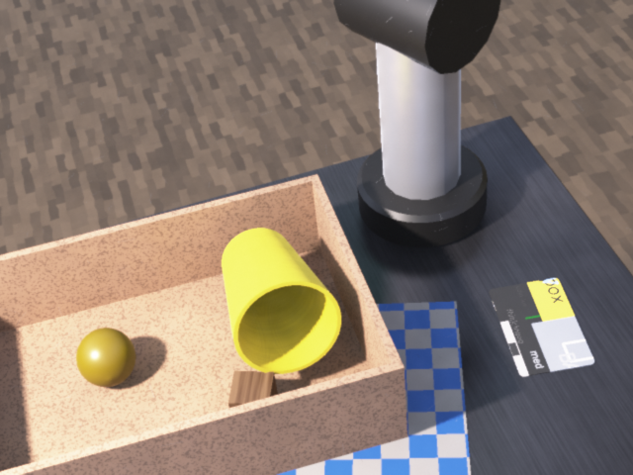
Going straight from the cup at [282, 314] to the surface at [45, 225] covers 153.1 centimeters.
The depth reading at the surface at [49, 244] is 79.9 centimeters.
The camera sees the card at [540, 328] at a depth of 79.9 centimeters.
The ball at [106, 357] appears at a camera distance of 76.2 centimeters.
